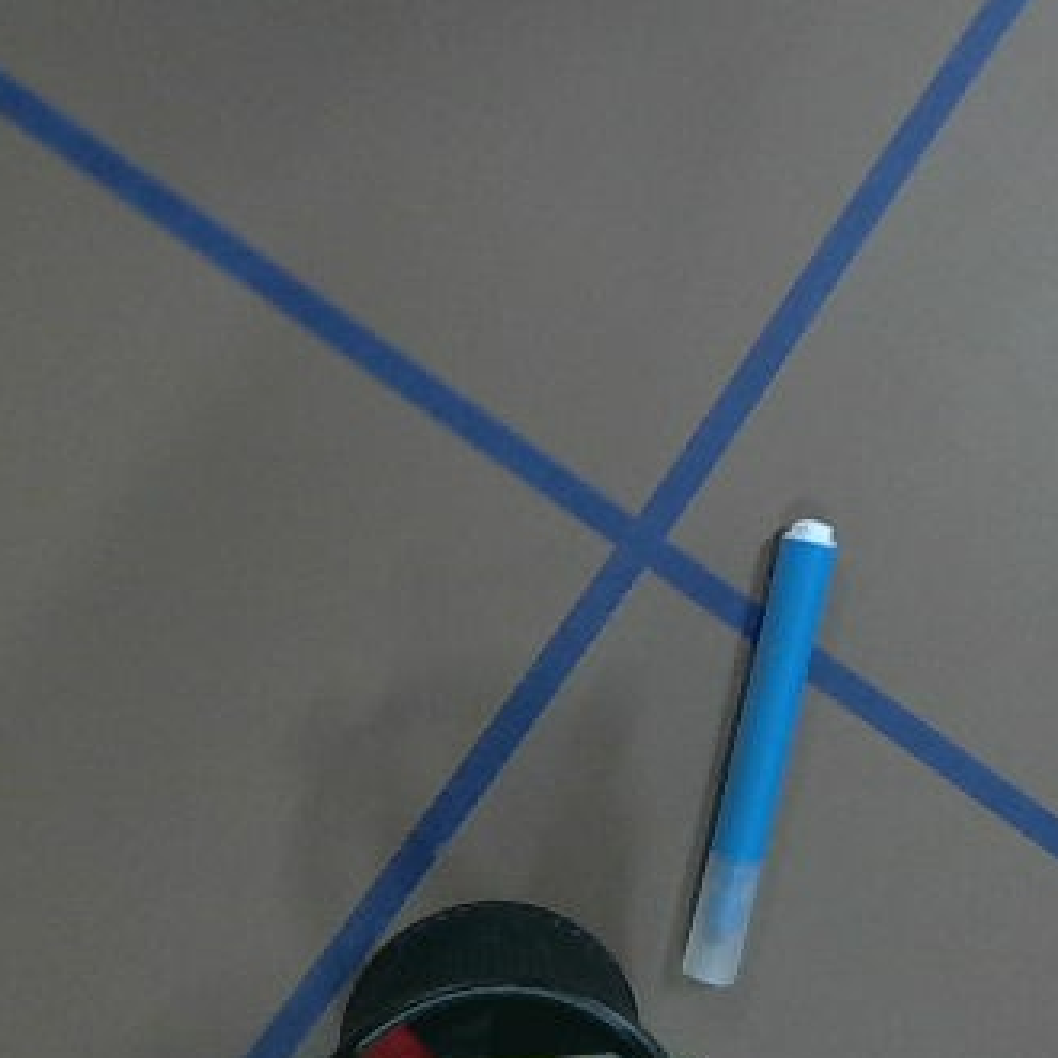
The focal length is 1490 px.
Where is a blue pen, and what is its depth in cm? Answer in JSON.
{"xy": [796, 591], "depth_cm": 41.8}
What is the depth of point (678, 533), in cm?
42.4
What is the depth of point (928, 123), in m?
0.436
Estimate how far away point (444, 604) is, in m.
0.414
